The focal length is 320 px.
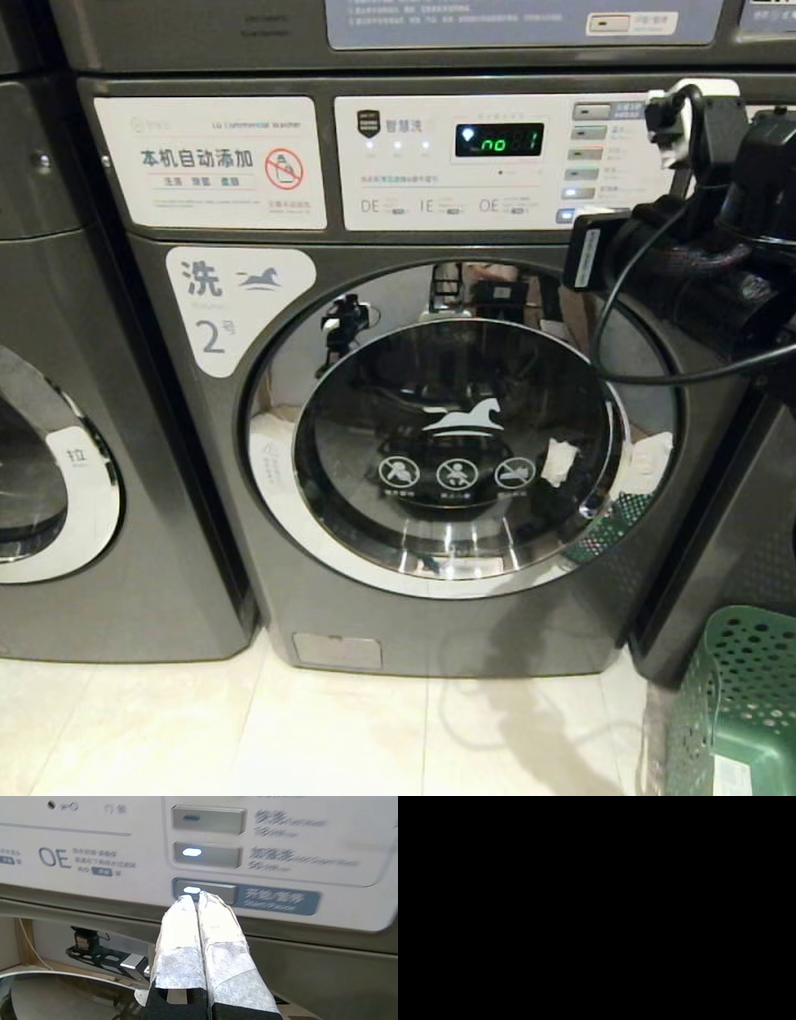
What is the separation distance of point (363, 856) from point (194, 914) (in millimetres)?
66

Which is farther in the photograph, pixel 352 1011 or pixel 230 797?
pixel 352 1011

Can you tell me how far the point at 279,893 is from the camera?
0.457 feet

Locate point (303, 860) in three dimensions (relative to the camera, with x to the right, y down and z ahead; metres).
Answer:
(0.040, -0.018, 0.129)

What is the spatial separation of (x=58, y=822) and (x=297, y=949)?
4.80 inches

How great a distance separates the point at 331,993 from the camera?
16.0 cm

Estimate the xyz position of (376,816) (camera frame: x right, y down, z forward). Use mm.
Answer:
(60, -31, 116)

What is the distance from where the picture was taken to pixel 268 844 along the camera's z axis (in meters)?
0.128

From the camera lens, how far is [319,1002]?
0.163m

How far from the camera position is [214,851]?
5.26 inches

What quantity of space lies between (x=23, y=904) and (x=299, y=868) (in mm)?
139

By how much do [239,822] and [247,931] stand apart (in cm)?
5.2

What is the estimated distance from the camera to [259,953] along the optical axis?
155mm

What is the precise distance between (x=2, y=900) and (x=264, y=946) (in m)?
0.140

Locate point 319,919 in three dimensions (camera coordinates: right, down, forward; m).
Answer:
(0.051, 0.005, 0.143)

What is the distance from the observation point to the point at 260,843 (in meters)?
0.128

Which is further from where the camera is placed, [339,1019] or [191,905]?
[339,1019]

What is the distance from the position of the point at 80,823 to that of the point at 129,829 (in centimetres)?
2.2

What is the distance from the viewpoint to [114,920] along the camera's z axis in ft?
0.508

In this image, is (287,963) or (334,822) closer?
(334,822)

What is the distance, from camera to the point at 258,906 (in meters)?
0.145
